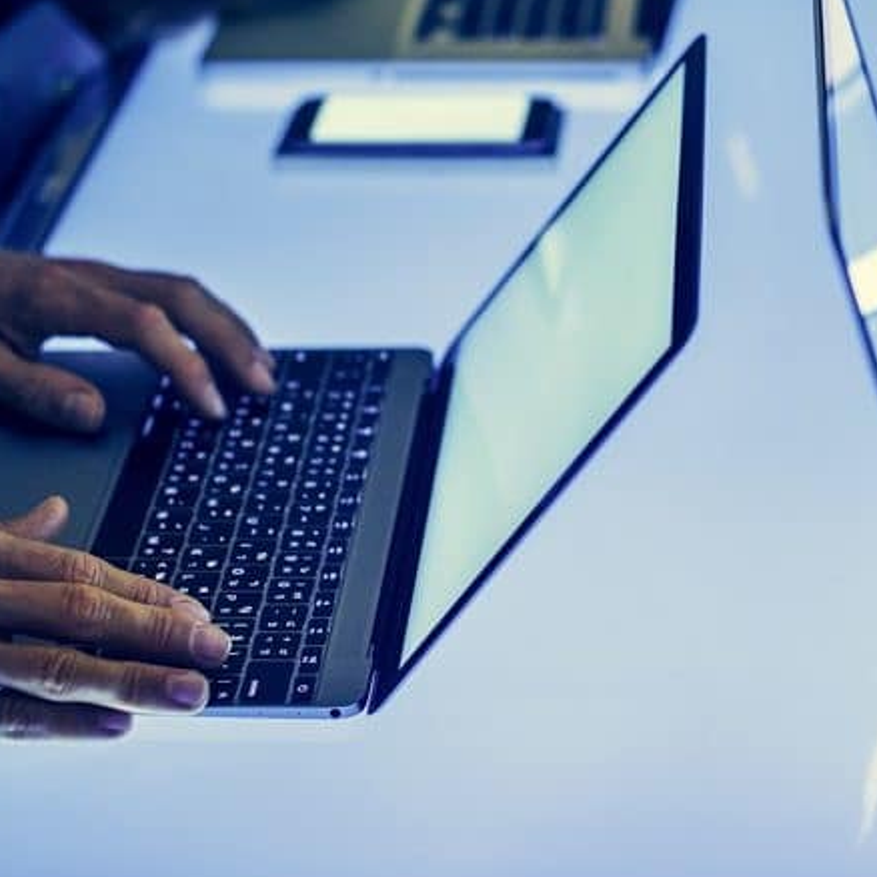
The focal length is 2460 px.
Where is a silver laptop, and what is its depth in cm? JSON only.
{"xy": [373, 441], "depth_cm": 96.5}
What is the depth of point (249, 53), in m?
1.219
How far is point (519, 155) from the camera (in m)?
1.130
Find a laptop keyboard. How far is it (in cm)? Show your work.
Location: (255, 515)
Endpoints: (211, 707), (291, 355)
Span in the image = sqrt((291 - 211)^2 + (707 - 355)^2) = 361 px
Real span: about 13.8 cm
Distance from the camera = focal length * real span / span in the image = 2460 * 13.8 / 361 = 94.0 cm
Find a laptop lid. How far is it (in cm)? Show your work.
Location: (557, 357)
Endpoints: (377, 699), (701, 39)
Span in the image = sqrt((701 - 377)^2 + (699 - 39)^2) = 735 px
Real span: about 26.9 cm
Distance from the camera = focal length * real span / span in the image = 2460 * 26.9 / 735 = 90.0 cm
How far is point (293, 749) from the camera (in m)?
0.872
